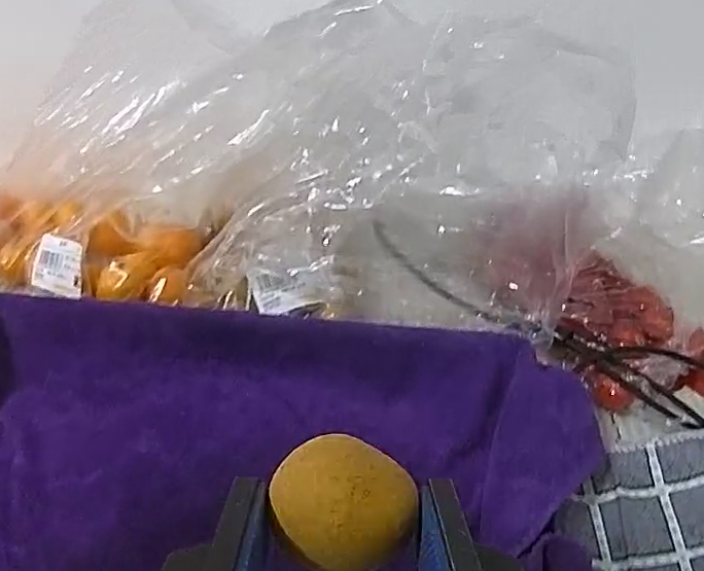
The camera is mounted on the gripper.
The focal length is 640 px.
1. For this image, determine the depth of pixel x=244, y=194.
It's roughly 0.380 meters from the lens.
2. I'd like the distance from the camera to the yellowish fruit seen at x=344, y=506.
The yellowish fruit seen at x=344, y=506 sits about 0.105 meters away.
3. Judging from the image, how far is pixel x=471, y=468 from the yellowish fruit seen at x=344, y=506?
0.206 meters
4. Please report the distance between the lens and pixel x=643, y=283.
That's 0.386 meters.
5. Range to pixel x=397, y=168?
0.319 meters from the camera.
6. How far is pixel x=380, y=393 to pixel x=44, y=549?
Best guess: 0.187 meters.
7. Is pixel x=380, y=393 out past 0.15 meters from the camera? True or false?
True
